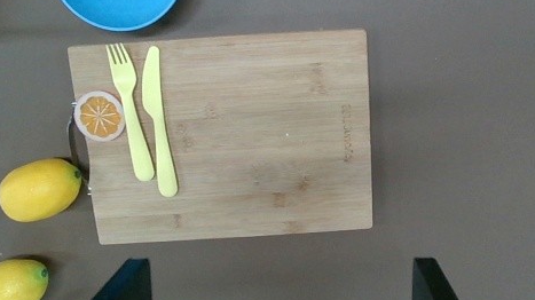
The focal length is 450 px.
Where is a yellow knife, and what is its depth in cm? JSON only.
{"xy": [150, 78], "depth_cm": 48.9}
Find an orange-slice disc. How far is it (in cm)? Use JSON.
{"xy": [99, 112], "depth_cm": 49.3}
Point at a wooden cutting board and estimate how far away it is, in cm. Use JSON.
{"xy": [267, 117], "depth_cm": 50.5}
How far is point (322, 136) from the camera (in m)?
0.511
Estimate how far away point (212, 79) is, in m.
0.495
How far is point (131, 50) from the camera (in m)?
0.484
